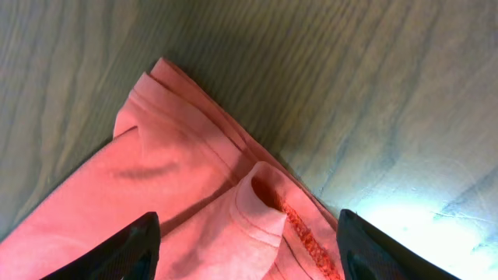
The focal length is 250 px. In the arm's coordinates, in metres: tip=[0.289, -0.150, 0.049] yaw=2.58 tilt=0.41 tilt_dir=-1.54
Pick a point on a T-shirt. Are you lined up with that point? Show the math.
T-shirt: pixel (182, 166)
Going straight down, the gripper lands at: (268, 190)
Gap right in the picture: about -0.058 m
Gap up in the picture: about 0.010 m
Picture right, in the arm's axes = (cos(yaw), sin(yaw)) = (cos(2.58), sin(2.58)) = (-0.846, 0.533)
Picture up, in the arm's axes = (-sin(yaw), cos(yaw)) = (-0.533, -0.846)
Move = gap right * picture right + gap up * picture up = -0.058 * (-0.846, 0.533) + 0.010 * (-0.533, -0.846) = (0.044, -0.039) m
Goal = tip + move = (0.289, -0.150) + (0.044, -0.039) = (0.333, -0.189) m
Distance to move = sqrt(0.044^2 + (-0.039)^2) = 0.059 m
Lined up (within 0.02 m)? 0.059 >= 0.02, so no
